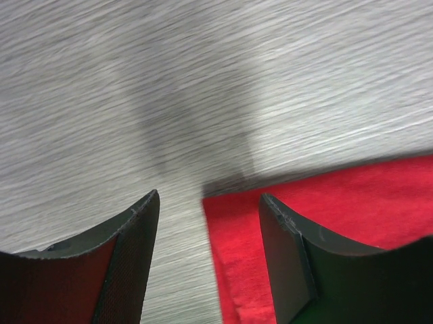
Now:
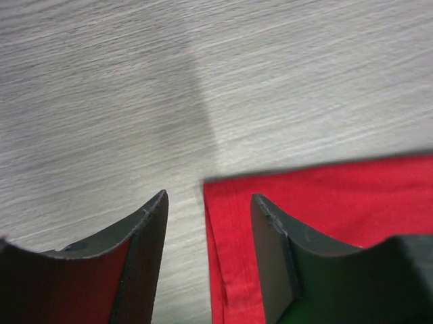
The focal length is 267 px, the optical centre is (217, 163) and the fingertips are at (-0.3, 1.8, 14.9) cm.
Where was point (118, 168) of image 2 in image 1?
[90, 178]
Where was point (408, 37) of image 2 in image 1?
out of view
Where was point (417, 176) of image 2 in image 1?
out of view
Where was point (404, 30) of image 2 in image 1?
out of view
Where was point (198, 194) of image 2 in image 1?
[196, 206]
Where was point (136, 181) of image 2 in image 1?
[116, 193]
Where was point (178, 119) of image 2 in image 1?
[160, 112]
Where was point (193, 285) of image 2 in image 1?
[199, 304]
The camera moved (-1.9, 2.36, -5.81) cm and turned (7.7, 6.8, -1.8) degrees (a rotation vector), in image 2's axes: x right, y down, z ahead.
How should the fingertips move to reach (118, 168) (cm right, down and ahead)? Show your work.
In image 1: (90, 178)
Lens distortion: small
With the camera's turn undone = (90, 178) rotated by (-7.7, -6.8, 1.8) degrees = (45, 212)
Shift in x = 45 - 118 = -73 px
Pixels from centre = 45 - 217 = -172 px
Depth = (focal length × move right - pixels from centre × move ahead) / shift = (267 × (-1.9) - (-172) × (-5.81)) / (-73) = (-507.3 - 999.32) / (-73) = -1506.62 / (-73) = 20.6 cm
Right of the camera = (x - centre x) × depth / focal length = (118 - 217) × 20.6 / 267 = -7.6 cm
Down from the camera = (y - centre y) × depth / focal length = (168 - 163) × 20.6 / 267 = 0.4 cm
Offset = (right, down, depth) - fingertips = (-7.6, 0.4, 20.6) - (-0.3, 1.8, 14.9) = (-7.3, -1.4, 5.7) cm
Would closing now pinch that exact spot? no
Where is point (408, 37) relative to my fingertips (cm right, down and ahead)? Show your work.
In image 1: out of view, so can't triangulate
Estimated depth ≈ 20.7 cm
Right of the camera ≈ 15.1 cm
Down from the camera ≈ -10.0 cm
Offset = (right, down, depth) - fingertips = (15.1, -10.0, 20.7) - (-0.3, 1.8, 14.9) = (15.4, -11.8, 5.8) cm
Would closing now pinch that exact spot? no
